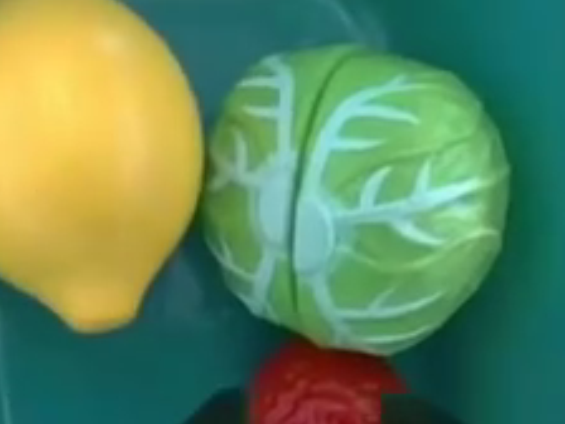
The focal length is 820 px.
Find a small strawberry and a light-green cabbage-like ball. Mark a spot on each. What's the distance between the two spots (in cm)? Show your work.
Small strawberry: pixel (319, 407), depth: about 13.1 cm
Light-green cabbage-like ball: pixel (354, 200), depth: about 11.6 cm
Offset across the image: about 3.2 cm
Depth offset = 13.1 - 11.6 = 1.5 cm
Total distance = sqrt(offset across the image^2 + depth offset^2) = sqrt(3.2^2 + 1.5^2) = 3.5 cm
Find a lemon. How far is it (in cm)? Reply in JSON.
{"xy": [64, 129], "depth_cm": 10.6}
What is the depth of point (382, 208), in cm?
11.6
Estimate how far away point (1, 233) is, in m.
0.110
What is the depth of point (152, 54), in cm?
11.5
